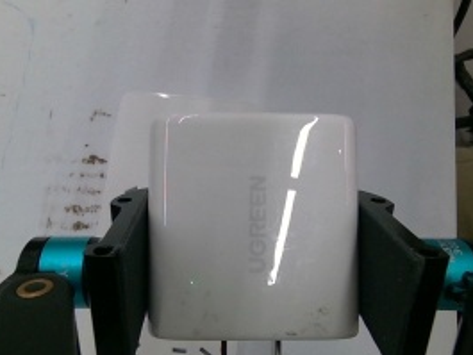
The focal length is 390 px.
(1) The white charger block seen at (252, 177) — how wide is it in reality (m)? Roughly is fine.
Solution: 0.04 meters.
(2) How far from the camera would you say the white charger block seen at (252, 177) is (m)? Roughly is fine.
Solution: 0.08 meters.
